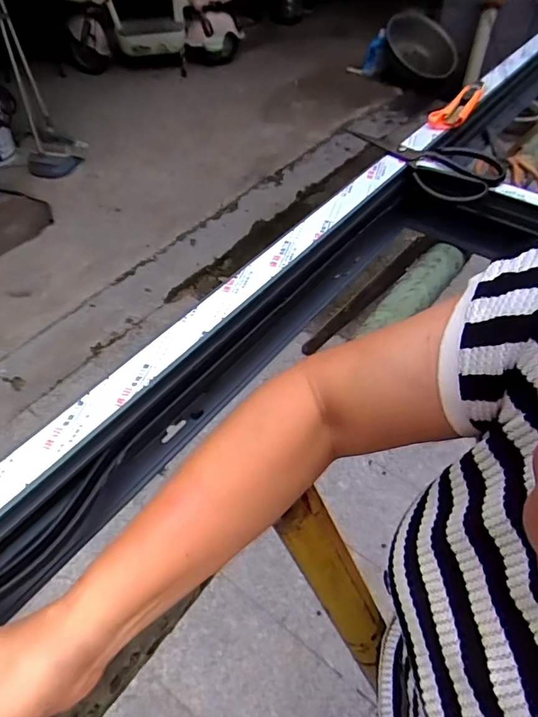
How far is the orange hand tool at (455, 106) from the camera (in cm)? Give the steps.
Edges: (430, 128), (483, 86)
Real size parallel to the image plane ≈ 10.4 cm
Apparent size = √((483 - 430)² + (128 - 86)²) = 68 px
Focal length ≈ 480 px
Depth = focal length · real size / apparent size = 480 · 10.4 / 68 = 73.4 cm
